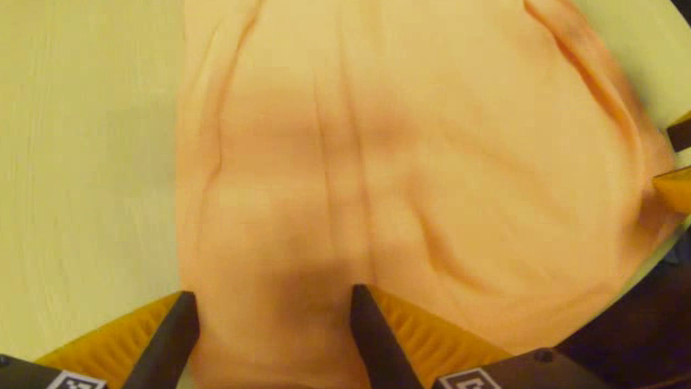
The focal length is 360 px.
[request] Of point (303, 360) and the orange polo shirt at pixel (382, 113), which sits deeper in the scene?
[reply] The orange polo shirt at pixel (382, 113)
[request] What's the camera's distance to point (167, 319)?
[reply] 11.8 cm
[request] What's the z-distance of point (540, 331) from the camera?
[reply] 16.7 cm
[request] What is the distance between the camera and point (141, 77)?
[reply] 16.8 cm
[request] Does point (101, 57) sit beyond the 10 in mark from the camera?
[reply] No
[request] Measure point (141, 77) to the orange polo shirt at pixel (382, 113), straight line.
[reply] 14.2 cm
